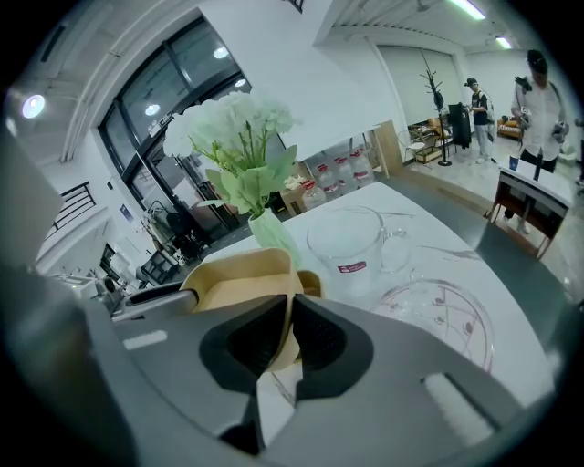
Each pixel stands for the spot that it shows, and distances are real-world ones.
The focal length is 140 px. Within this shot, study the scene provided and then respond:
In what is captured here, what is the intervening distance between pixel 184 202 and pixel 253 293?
3.38 meters

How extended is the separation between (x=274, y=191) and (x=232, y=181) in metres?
0.06

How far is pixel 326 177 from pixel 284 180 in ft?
5.84

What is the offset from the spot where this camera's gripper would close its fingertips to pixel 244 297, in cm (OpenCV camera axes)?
(-4.9, 3.0, 4.2)

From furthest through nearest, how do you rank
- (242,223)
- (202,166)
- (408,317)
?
(242,223)
(202,166)
(408,317)

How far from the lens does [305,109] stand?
1.75 metres

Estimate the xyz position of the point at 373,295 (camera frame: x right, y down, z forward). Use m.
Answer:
(0.106, 0.089, 0.154)

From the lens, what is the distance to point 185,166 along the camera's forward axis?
2.21 m

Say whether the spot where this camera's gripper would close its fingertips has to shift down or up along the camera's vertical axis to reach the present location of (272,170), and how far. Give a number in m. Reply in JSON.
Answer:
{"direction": "up", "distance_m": 0.116}

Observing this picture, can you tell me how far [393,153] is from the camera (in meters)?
2.00

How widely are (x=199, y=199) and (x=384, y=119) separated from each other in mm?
3883

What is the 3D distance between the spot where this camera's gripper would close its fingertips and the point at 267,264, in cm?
5.1

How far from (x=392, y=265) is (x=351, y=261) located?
11.4cm

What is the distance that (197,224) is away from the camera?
2.84 metres

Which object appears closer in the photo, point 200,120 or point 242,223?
point 200,120

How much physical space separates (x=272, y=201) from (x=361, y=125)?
199.1 centimetres

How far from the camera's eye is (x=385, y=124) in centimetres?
174.7

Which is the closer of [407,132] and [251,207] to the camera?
[251,207]

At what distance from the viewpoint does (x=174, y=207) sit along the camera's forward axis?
2447 mm

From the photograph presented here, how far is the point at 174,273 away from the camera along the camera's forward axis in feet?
9.27

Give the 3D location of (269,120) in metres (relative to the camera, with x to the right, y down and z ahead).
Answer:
(-0.021, -0.099, 0.109)

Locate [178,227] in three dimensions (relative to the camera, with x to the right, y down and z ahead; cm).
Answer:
(-229.8, 0.3, 234.1)

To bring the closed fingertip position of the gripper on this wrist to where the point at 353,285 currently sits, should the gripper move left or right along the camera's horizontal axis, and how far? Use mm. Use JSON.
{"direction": "right", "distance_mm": 78}

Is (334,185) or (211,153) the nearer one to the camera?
(211,153)

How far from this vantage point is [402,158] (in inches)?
82.87

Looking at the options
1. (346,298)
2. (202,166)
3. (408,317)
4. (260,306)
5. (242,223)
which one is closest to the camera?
(260,306)

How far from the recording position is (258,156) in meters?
0.15
